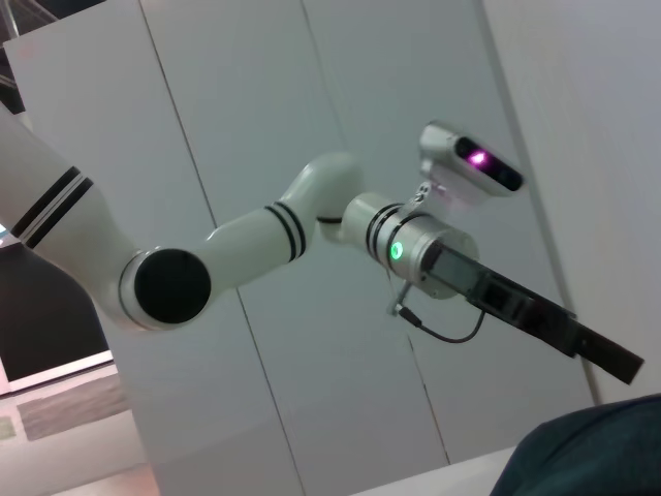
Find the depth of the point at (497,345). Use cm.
138.1cm.
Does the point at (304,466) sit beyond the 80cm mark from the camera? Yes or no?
Yes.
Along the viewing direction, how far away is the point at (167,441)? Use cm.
153.8cm.
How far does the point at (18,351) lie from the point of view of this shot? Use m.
4.945m.
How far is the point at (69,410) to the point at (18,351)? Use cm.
115.7cm.
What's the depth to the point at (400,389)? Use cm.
143.0cm.
